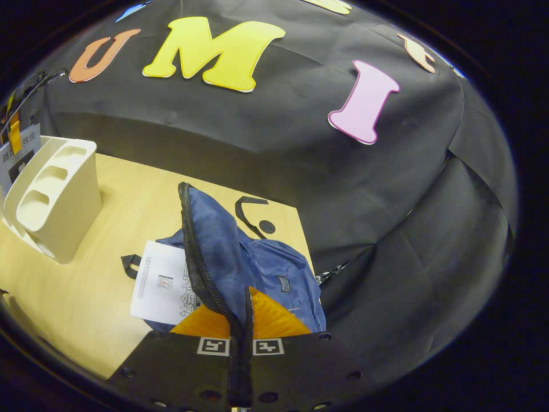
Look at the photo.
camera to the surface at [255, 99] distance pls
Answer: approx. 438 mm
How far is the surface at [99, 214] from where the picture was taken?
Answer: approx. 327 mm
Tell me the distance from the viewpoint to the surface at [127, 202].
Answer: approx. 402 mm
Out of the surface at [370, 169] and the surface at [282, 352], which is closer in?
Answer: the surface at [282, 352]
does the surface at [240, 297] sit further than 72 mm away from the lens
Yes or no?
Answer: yes
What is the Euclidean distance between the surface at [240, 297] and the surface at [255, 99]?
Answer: approx. 514 mm
